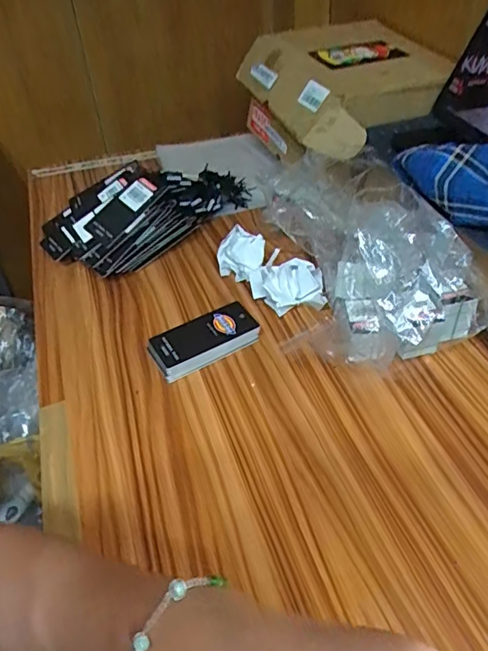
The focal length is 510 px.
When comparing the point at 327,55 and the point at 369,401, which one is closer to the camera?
the point at 369,401

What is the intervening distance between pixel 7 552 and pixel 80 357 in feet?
0.882

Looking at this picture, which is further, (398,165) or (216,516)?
(398,165)

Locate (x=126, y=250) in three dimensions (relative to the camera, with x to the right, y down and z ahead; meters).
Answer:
(-0.144, -0.092, 0.624)

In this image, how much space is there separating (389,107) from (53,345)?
0.505 meters

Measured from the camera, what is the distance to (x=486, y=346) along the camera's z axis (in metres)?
0.521

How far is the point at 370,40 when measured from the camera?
77.9 centimetres

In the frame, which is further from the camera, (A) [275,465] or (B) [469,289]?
(B) [469,289]

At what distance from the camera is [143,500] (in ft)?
1.393

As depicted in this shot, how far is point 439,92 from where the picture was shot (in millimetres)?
660

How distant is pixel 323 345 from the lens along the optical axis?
518 mm

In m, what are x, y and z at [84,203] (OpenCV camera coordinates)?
(-0.207, -0.159, 0.662)

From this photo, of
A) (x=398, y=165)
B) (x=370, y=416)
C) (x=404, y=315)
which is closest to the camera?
(x=404, y=315)

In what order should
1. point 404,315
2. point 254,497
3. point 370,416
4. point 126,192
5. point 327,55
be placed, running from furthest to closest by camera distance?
1. point 327,55
2. point 126,192
3. point 370,416
4. point 254,497
5. point 404,315

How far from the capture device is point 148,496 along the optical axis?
16.83 inches

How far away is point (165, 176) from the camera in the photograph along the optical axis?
68.3 centimetres

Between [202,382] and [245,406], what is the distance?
54 millimetres

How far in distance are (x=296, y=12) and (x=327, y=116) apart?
55.2 centimetres

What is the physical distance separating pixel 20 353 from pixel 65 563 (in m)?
0.408

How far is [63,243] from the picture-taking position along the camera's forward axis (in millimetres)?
658

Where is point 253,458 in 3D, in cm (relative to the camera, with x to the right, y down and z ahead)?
(0.8, 11.6, 44.3)

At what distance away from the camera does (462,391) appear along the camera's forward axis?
0.495 m

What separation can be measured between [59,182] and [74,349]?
41.8cm
